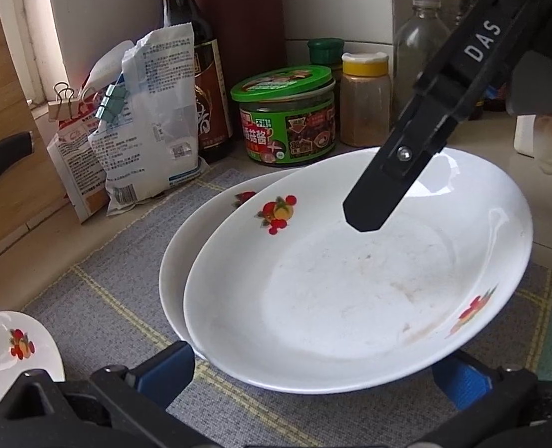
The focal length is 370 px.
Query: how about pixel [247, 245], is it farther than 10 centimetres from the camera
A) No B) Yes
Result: B
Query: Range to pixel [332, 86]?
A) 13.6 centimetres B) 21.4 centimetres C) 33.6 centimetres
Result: C
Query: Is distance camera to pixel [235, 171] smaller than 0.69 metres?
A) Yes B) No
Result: A
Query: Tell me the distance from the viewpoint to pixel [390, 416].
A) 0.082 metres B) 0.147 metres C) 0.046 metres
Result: B
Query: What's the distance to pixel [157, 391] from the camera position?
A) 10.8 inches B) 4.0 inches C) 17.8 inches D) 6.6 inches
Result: B
